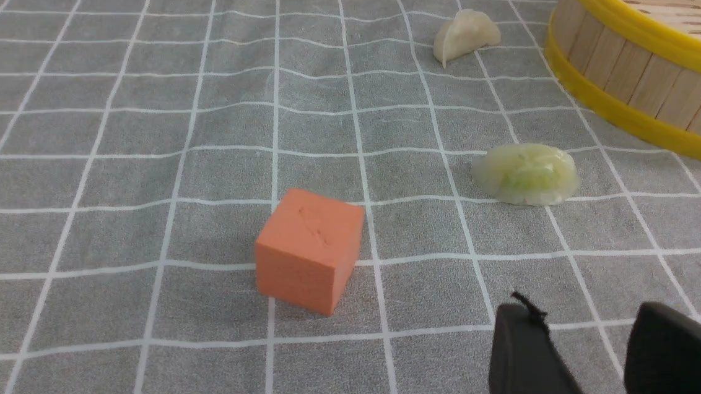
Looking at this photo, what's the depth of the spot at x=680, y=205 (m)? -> 0.300 m
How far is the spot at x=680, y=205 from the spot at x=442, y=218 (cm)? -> 13.4 cm
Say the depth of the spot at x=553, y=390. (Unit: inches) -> 3.3 in
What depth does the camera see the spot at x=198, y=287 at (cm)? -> 24.5 cm
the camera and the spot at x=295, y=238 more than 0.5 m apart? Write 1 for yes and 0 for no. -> 0
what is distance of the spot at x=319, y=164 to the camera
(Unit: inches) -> 12.1 in
